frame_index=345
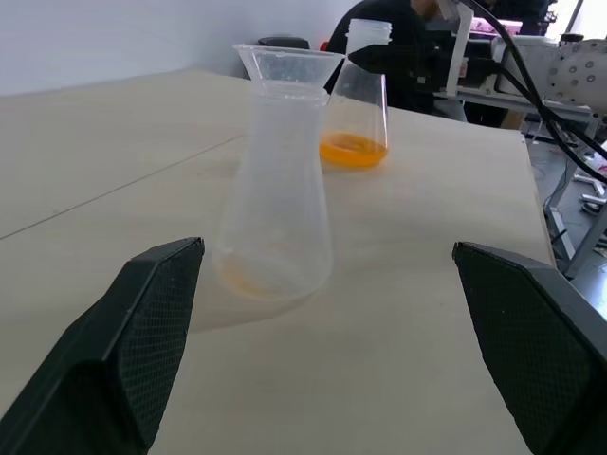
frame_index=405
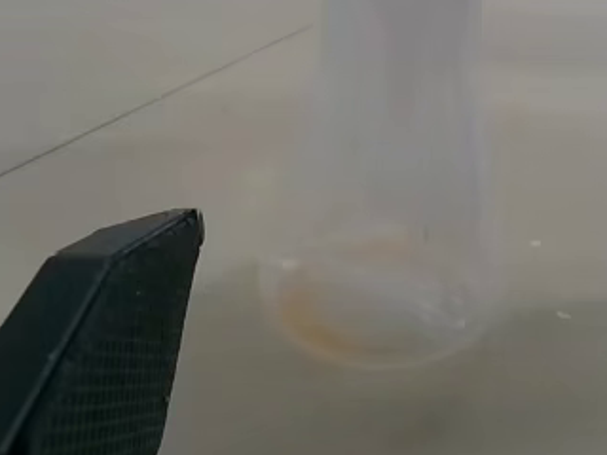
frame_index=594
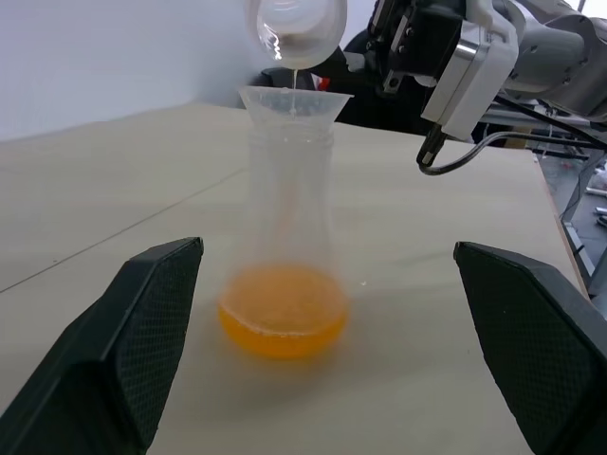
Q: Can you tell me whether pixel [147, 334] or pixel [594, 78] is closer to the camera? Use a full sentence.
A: Between pixel [147, 334] and pixel [594, 78], the lens is nearest to pixel [147, 334].
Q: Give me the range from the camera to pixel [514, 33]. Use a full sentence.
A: The image puts pixel [514, 33] at a depth of 19.4cm.
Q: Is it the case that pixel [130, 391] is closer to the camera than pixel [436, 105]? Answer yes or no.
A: yes
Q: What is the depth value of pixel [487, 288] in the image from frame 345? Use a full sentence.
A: Seen from the camera, pixel [487, 288] in the image from frame 345 lies at a depth of 8.6cm.
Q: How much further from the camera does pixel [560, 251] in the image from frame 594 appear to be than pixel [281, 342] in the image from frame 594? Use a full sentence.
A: Taking pixel [281, 342] in the image from frame 594 as the reference, pixel [560, 251] in the image from frame 594 is farther away by 15.4cm.
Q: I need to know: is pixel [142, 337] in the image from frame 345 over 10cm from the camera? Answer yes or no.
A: no
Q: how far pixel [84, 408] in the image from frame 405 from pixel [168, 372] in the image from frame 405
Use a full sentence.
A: The distance of pixel [84, 408] in the image from frame 405 from pixel [168, 372] in the image from frame 405 is about 2.3cm.
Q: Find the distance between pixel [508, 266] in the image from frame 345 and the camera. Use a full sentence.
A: The image puts pixel [508, 266] in the image from frame 345 at a depth of 7.8cm.
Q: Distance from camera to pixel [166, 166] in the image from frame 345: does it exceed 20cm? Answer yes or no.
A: yes
